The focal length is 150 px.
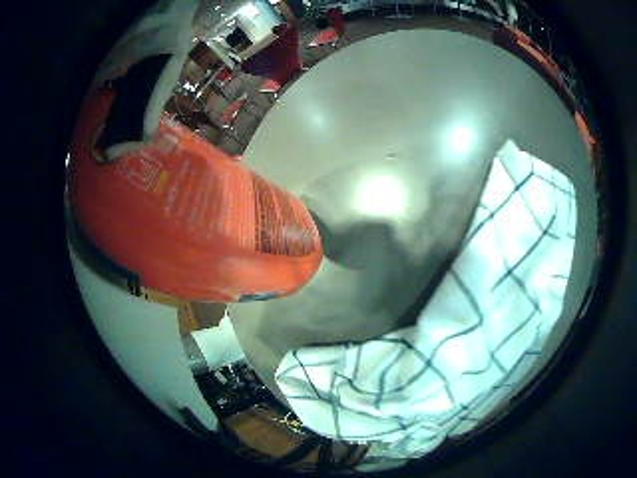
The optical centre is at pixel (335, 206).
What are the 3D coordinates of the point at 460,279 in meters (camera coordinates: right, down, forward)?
(0.088, 0.058, 0.081)

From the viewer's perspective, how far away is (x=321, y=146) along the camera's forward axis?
191 mm

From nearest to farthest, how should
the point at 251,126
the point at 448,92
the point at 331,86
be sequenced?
the point at 448,92
the point at 331,86
the point at 251,126

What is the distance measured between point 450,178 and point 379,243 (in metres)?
0.10

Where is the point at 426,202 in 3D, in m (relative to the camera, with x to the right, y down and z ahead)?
(0.084, 0.002, 0.131)

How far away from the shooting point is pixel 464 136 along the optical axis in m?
0.13

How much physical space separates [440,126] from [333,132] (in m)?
0.14

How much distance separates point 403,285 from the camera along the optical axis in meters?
0.12

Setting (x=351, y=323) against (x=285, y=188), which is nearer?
(x=351, y=323)

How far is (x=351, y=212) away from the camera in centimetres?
15.3

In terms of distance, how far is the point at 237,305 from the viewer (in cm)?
16.6

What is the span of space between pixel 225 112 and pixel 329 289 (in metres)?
1.96

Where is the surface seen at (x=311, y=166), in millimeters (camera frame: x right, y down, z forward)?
(-35, -44, 187)

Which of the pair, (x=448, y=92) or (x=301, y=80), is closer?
(x=448, y=92)

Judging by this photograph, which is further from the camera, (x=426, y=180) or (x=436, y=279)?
(x=426, y=180)

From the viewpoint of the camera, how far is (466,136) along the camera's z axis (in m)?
0.13

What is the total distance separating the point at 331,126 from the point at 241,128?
7.270 feet

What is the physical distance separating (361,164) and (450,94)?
0.599ft

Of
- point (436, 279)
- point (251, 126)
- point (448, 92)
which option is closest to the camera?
point (436, 279)

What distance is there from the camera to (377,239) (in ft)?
0.45

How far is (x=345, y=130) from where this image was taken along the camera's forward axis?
0.19 metres

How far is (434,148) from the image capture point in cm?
14.2

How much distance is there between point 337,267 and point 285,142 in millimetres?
194
